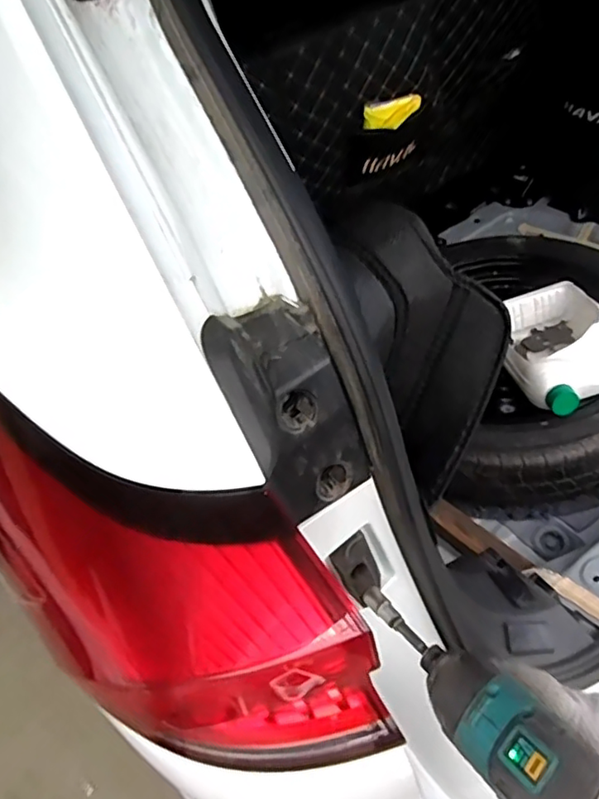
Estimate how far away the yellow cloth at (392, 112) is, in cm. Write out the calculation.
Opposite edges: (363, 120), (420, 106)
Actual size ≈ 10.9 cm
Size in pixels = √((420 - 363)² + (120 - 106)²) = 59 px
Focal length ≈ 580 px
Depth = focal length · actual size / size in pixels = 580 · 10.9 / 59 = 107.2 cm
